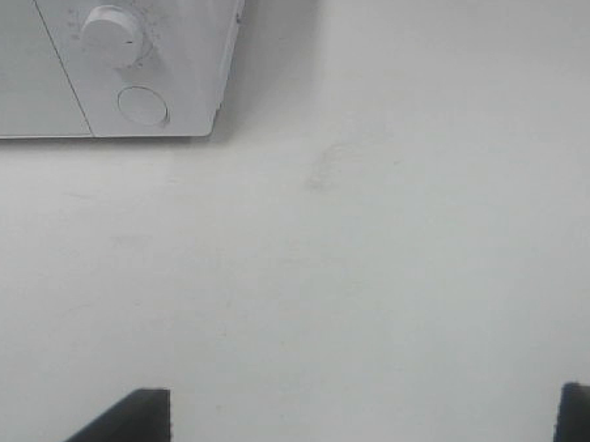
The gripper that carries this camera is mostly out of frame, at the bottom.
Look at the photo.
forward fingertip travel left to the round door button located at (110,34) (centimetres): 35.6
the microwave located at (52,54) left/right of gripper: left
the microwave above/below tool axis (wrist cam) (centimetres): up: 4.5
